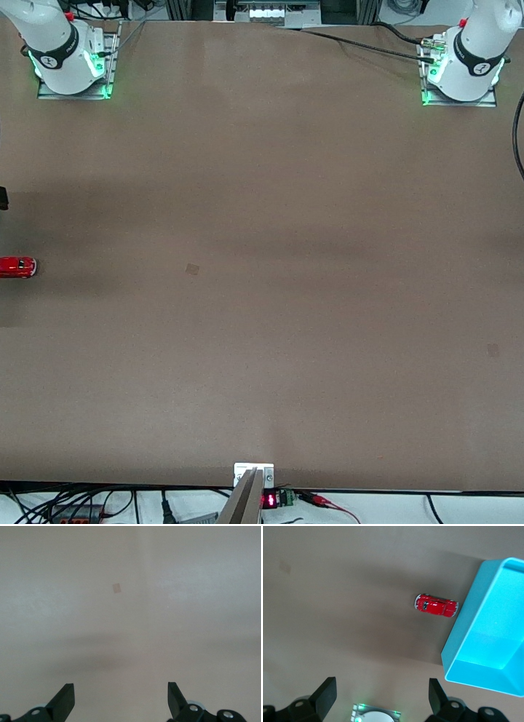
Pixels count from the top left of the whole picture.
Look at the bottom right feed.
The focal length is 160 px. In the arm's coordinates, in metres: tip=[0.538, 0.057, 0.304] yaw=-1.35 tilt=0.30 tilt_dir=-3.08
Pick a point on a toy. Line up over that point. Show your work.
Toy: pixel (436, 605)
Spot straight below the gripper: (394, 602)
Gap right in the picture: about 0.108 m
Gap up in the picture: about 0.000 m
Picture right, in the arm's axes = (cos(yaw), sin(yaw)) = (cos(-1.35), sin(-1.35)) = (0.219, -0.976)
Picture up, in the arm's axes = (-sin(yaw), cos(yaw)) = (0.976, 0.219)
Move = gap right * picture right + gap up * picture up = 0.108 * (0.219, -0.976) + 0.000 * (0.976, 0.219) = (0.024, -0.105) m
Target = tip + move = (0.538, 0.057) + (0.024, -0.105) = (0.562, -0.048) m
Distance to move = sqrt(0.024^2 + (-0.105)^2) = 0.108 m
Already lined up (within 0.02 m)? 0.108 >= 0.02, so no
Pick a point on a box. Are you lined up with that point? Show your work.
Box: pixel (491, 644)
Spot straight below the gripper: (394, 602)
Gap right in the picture: about 0.298 m
Gap up in the picture: about -0.134 m
Picture right, in the arm's axes = (cos(yaw), sin(yaw)) = (cos(-1.35), sin(-1.35)) = (0.219, -0.976)
Picture up, in the arm's axes = (-sin(yaw), cos(yaw)) = (0.976, 0.219)
Move = gap right * picture right + gap up * picture up = 0.298 * (0.219, -0.976) + (-0.134) * (0.976, 0.219) = (-0.066, -0.320) m
Target = tip + move = (0.538, 0.057) + (-0.066, -0.320) = (0.472, -0.263) m
Distance to move = sqrt((-0.066)^2 + (-0.320)^2) = 0.327 m
Lined up (within 0.02 m)? 0.327 >= 0.02, so no
